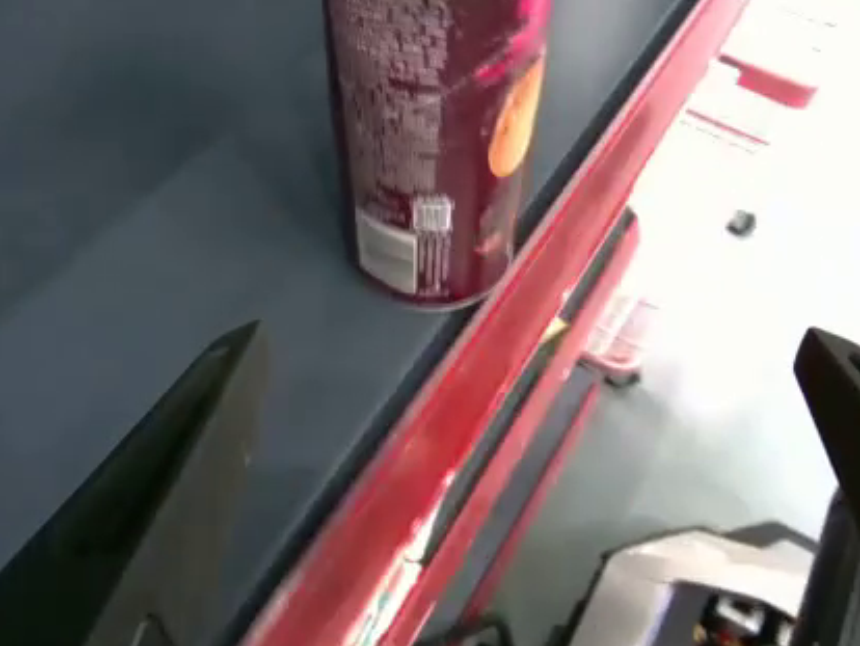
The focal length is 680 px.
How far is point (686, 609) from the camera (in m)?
0.945
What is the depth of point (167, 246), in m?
0.268
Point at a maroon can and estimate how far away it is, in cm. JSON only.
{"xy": [435, 52], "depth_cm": 17.2}
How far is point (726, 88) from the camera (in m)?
0.714
